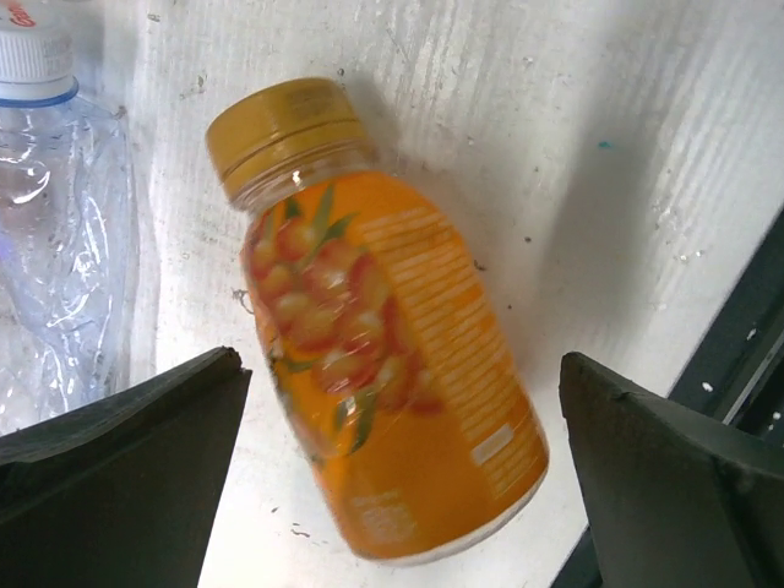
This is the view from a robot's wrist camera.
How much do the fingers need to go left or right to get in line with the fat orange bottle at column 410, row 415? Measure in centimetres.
0.4 to the right
